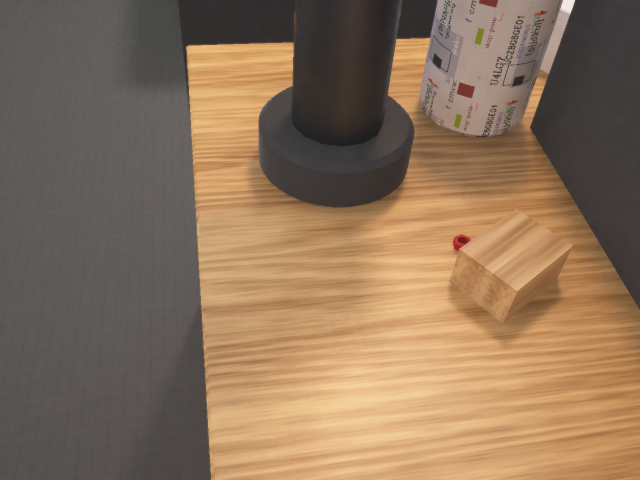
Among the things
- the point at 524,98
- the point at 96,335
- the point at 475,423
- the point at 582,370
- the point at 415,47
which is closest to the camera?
the point at 475,423

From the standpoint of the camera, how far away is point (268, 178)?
410 mm

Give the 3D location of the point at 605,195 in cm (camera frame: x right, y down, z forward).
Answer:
(17.2, -2.7, 38.4)

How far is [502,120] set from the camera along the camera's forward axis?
17.68 inches

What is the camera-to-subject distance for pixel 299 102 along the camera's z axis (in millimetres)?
383

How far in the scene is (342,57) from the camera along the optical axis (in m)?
0.35

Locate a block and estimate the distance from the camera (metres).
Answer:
[509,264], 0.338 metres

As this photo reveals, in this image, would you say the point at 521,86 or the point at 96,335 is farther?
the point at 96,335

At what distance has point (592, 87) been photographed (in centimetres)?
39.2

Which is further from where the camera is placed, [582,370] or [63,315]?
[63,315]

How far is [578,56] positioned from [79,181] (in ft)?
3.86

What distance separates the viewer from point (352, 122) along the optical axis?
1.239 ft

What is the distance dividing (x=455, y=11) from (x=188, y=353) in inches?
31.96

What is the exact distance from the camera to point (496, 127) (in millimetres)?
452

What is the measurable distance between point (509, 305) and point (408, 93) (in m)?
0.23

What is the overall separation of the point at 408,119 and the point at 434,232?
0.08 metres

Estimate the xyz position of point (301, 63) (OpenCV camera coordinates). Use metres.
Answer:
(-0.011, -0.101, 0.364)

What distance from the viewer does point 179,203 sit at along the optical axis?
1.34 meters
